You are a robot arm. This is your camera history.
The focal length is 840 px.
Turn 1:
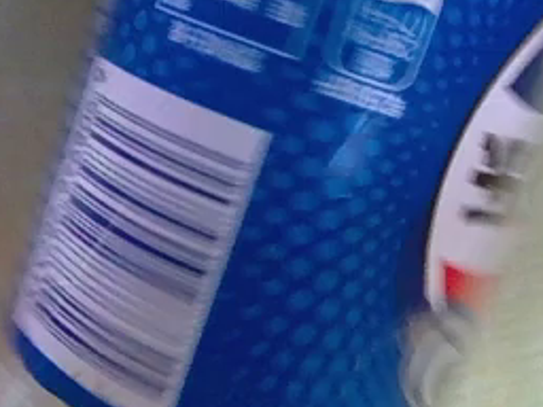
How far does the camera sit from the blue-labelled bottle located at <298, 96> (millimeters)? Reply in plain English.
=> It's about 79 mm away.
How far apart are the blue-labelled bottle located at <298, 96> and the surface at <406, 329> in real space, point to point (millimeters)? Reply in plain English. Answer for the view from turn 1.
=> Around 29 mm.
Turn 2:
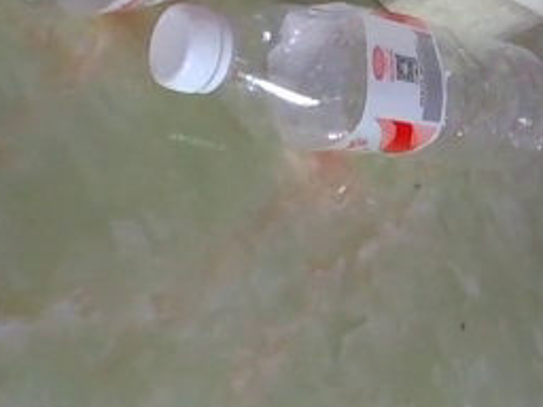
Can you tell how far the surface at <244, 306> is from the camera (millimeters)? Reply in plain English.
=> Depth: 321 mm.
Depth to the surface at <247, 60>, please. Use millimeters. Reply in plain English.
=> Maybe 309 mm.
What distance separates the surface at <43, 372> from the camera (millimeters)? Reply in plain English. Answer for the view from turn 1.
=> It's about 92 mm away.
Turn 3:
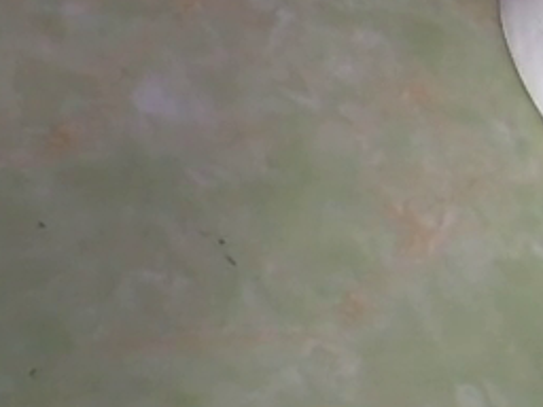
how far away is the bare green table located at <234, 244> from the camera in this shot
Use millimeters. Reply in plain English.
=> Depth: 301 mm.
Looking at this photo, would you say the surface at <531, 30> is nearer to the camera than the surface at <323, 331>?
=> no
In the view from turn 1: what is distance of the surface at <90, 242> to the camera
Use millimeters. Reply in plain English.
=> Approximately 87 mm.
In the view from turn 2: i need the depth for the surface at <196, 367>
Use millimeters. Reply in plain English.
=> It's about 297 mm away.
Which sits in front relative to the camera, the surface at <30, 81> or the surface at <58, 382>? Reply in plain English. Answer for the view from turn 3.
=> I'd say the surface at <58, 382>.
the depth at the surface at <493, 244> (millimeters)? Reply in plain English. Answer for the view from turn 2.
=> Roughly 452 mm from the viewpoint.
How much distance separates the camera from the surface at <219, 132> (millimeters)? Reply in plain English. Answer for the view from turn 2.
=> The depth is 343 mm.
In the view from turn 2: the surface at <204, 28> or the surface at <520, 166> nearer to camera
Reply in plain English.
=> The surface at <204, 28>, by the look of it.
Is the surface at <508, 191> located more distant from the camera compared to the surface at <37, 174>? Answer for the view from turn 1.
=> no
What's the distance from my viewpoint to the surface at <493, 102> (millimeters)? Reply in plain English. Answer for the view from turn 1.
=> The camera is 85 mm from the surface at <493, 102>.
